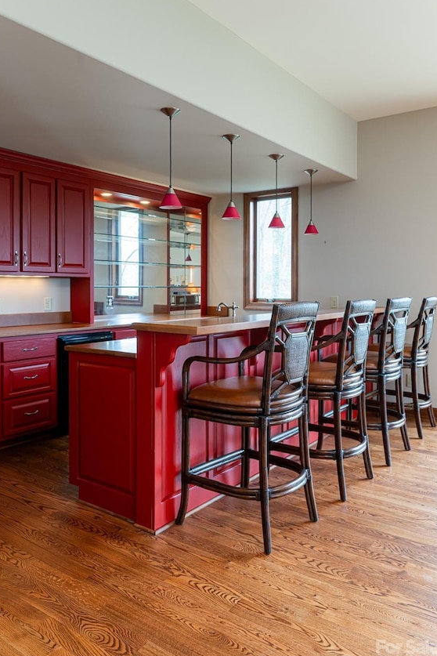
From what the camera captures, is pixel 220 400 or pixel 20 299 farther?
pixel 20 299

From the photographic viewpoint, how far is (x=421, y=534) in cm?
248

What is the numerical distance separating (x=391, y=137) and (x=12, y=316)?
3863mm

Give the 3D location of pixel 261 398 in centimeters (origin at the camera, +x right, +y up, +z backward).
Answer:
(20, -32, -230)

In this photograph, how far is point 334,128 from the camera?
4483 mm

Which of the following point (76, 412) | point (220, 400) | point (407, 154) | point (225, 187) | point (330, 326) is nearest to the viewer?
point (220, 400)

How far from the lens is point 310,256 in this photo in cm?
533

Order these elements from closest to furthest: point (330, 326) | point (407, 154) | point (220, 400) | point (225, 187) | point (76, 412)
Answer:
point (220, 400)
point (76, 412)
point (330, 326)
point (407, 154)
point (225, 187)

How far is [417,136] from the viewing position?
15.0 ft

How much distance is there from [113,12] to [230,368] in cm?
192

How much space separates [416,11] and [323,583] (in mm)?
3146

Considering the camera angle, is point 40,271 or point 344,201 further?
point 344,201

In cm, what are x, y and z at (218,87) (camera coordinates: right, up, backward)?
(0, 147, -301)

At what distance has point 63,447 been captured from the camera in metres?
3.89

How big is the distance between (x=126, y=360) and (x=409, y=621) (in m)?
1.60

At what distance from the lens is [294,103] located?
12.6 feet

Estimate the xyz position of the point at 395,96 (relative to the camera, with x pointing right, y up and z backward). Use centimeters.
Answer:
(150, 196, -419)

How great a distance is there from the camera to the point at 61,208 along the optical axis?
435 centimetres

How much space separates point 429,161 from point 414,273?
1.02 m

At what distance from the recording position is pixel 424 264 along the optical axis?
15.2ft

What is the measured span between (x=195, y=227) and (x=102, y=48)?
149 inches

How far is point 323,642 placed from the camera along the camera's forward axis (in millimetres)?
1740

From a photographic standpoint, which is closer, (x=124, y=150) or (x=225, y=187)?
(x=124, y=150)
